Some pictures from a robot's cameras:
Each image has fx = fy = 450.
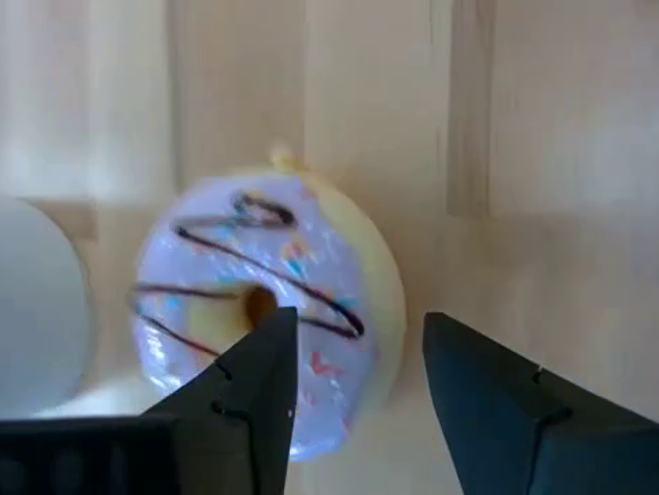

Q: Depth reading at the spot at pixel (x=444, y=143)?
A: about 0.141 m
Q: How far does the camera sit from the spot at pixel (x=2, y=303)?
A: about 0.158 m
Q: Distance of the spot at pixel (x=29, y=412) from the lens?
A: about 0.175 m
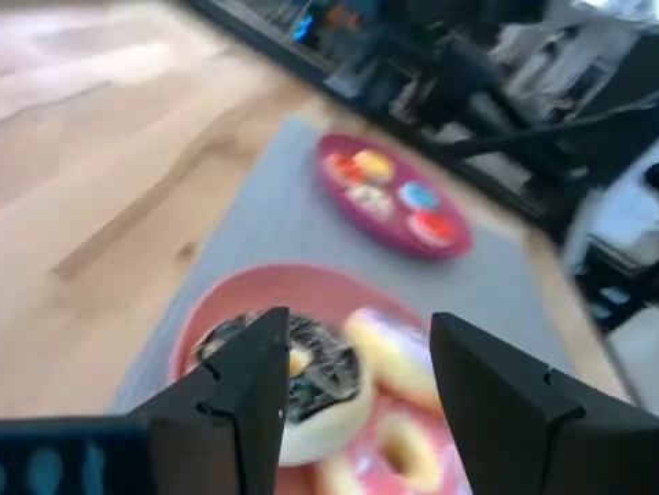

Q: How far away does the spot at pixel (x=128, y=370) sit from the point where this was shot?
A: about 0.200 m
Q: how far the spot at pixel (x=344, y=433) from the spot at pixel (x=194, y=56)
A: about 0.425 m
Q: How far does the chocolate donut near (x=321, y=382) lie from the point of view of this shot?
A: about 0.179 m
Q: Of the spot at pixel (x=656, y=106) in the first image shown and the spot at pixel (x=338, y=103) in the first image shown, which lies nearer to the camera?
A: the spot at pixel (x=656, y=106) in the first image shown
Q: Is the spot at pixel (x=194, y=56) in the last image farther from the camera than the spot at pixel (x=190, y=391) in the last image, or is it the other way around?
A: the spot at pixel (x=194, y=56) in the last image
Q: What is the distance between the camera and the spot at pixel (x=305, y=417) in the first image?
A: about 0.122 m
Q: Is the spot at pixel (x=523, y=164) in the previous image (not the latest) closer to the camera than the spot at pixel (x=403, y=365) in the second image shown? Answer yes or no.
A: yes
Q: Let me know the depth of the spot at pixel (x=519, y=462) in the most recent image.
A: about 0.070 m
